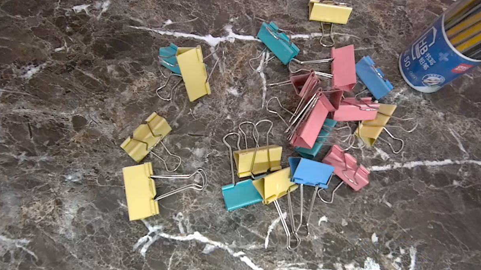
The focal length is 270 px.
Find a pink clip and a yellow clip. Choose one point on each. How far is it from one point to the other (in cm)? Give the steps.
Pink clip: pixel (354, 174), depth ~ 29.8 cm
Yellow clip: pixel (190, 55), depth ~ 27.1 cm
Offset in the image plane ~ 21.2 cm
Depth offset = 29.8 - 27.1 = 2.7 cm
Straight-line distance = sqrt(offset in the image plane**2 + depth offset**2) = sqrt(21.2**2 + 2.7**2) = 21.4 cm
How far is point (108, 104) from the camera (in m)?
0.300
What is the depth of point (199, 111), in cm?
31.0
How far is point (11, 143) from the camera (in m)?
0.280
